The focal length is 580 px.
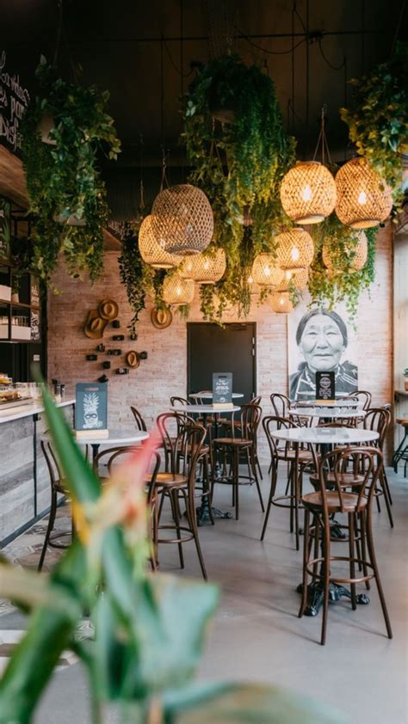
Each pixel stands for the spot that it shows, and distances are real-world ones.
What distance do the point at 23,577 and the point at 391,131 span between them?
335 cm

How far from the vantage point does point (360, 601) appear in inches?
142

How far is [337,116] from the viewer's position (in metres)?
5.64

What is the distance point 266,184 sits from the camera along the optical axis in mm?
3635

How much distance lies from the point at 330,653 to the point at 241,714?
3.03 metres

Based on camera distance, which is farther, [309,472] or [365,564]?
[309,472]

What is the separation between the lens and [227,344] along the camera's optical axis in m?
9.15

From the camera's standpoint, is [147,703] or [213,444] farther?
[213,444]

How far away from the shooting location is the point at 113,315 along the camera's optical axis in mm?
9289

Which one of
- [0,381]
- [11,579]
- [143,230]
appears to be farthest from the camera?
[0,381]

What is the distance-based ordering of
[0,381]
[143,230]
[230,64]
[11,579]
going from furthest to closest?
1. [0,381]
2. [143,230]
3. [230,64]
4. [11,579]

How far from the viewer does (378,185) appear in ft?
11.1

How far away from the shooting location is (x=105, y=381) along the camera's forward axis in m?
9.35

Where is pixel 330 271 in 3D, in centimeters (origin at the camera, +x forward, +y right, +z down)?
(597, 130, -94)

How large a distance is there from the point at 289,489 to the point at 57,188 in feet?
15.9

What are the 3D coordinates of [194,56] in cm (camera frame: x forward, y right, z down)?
(466, -7, -247)

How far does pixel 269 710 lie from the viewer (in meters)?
0.28

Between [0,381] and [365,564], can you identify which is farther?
[0,381]

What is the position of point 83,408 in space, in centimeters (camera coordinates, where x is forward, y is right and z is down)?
(402, -84, 33)

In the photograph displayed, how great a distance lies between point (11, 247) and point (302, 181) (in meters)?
4.57

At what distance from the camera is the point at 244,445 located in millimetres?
6059

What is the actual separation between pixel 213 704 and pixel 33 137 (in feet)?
12.5

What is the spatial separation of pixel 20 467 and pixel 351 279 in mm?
3540
